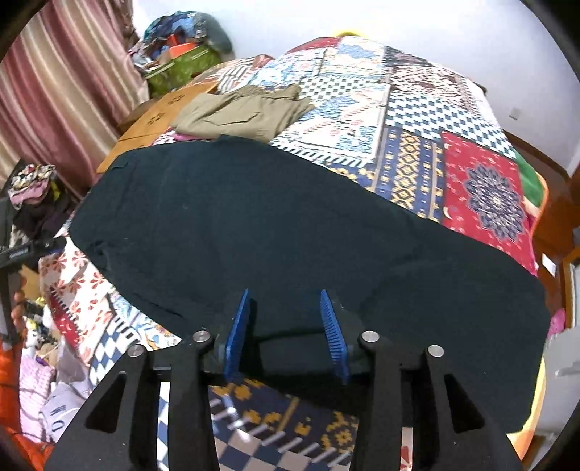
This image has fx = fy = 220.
**Question:** At what distance from the camera does the surface at (392,378) appear in millimetres? Answer in JSON.
**Answer:** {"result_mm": 55}

**Question:** camera to the bed seen at (417,145) distance pls
Give it in millimetres. Answer in JSON.
**Answer:** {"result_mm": 238}

**Question:** At what distance from the camera does the surface at (175,288) appear in millimetres? Answer in JSON.
**Answer:** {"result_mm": 160}

**Question:** How far back from the lens is the surface at (247,216) in millimetres? Answer in JSON.
**Answer:** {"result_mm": 191}

**Question:** between the surface at (101,179) and the surface at (356,401) which is further from camera
Answer in JSON.
**Answer:** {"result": "surface at (101,179)"}

**Question:** distance from camera to the surface at (451,165) in millimetres? Answer in JSON.
**Answer:** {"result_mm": 223}

**Question:** Give me the depth of the surface at (299,270). Give it in millimetres. Answer in JSON.
**Answer:** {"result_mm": 157}

**Question:** Measure the surface at (356,401) to the bed seen at (417,145), straight line. Give it in millimetres. Answer in JSON.
**Answer:** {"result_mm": 290}

